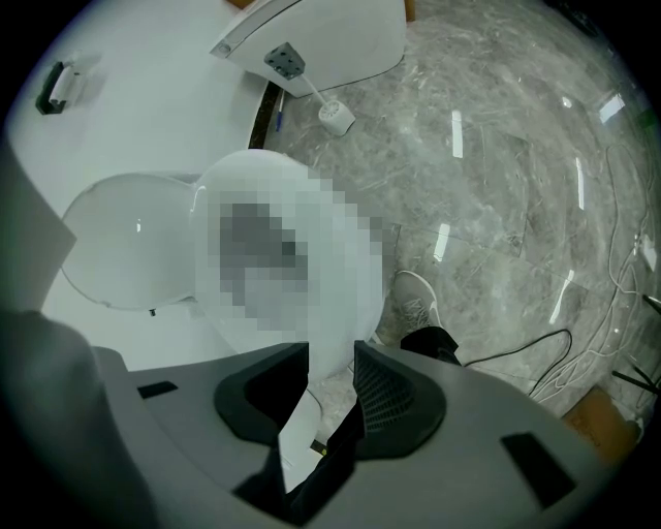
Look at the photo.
Operator: ok so the spot at pixel (375, 166) and the spot at pixel (460, 263), which one is further away from the camera in this shot
Options: the spot at pixel (375, 166) | the spot at pixel (460, 263)
Robot: the spot at pixel (375, 166)
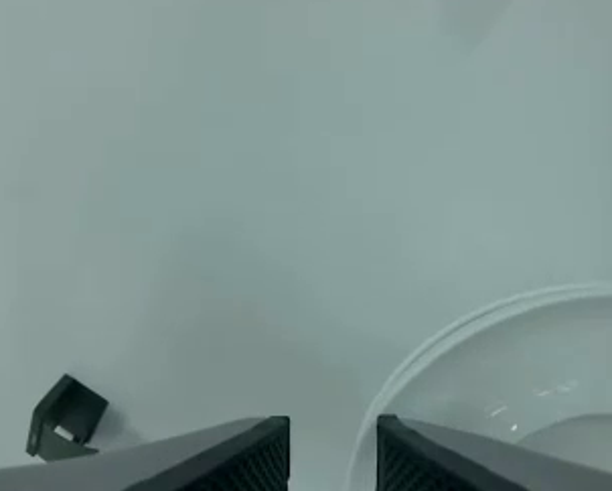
Operator: ok so the spot at pixel (256, 61) and the spot at pixel (442, 278), which one is further away from the camera in this shot
Options: the spot at pixel (442, 278) | the spot at pixel (256, 61)
Robot: the spot at pixel (442, 278)
